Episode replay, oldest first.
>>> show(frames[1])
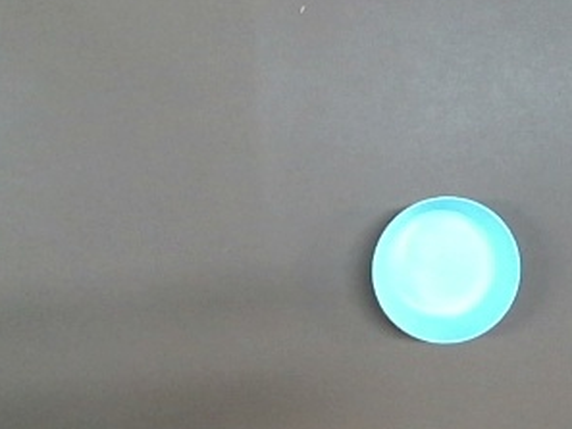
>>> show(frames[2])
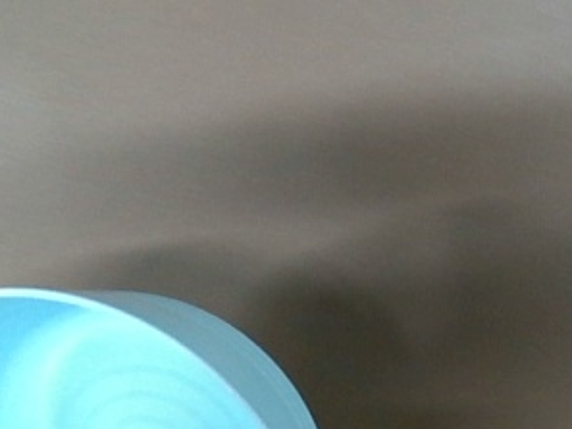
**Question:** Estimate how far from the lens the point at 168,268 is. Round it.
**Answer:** ~23 centimetres

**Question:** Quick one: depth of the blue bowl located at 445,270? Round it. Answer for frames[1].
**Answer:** ~63 centimetres

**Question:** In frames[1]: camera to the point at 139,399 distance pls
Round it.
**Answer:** ~67 centimetres

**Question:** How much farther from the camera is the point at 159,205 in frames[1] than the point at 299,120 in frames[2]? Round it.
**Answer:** 44 centimetres

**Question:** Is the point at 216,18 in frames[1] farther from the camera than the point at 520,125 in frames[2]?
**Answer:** Yes

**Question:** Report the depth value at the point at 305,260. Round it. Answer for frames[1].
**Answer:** ~64 centimetres

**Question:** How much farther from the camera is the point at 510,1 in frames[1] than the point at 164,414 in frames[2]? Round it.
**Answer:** 42 centimetres

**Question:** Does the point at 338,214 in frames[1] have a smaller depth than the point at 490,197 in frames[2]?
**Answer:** No

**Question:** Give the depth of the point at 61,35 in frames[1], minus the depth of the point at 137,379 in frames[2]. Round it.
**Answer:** 46 centimetres

